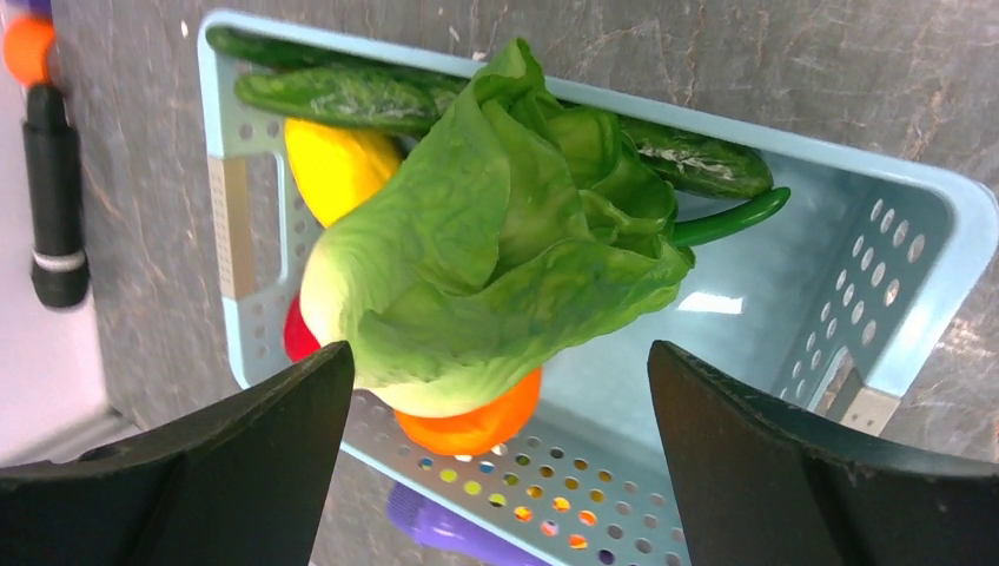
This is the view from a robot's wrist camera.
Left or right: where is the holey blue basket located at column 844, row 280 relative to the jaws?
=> Horizontally, the holey blue basket located at column 844, row 280 is offset from the gripper to the right.
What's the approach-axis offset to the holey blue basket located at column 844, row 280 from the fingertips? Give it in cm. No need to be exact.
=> The forward offset of the holey blue basket located at column 844, row 280 from the gripper's fingertips along the tool axis is 5 cm.
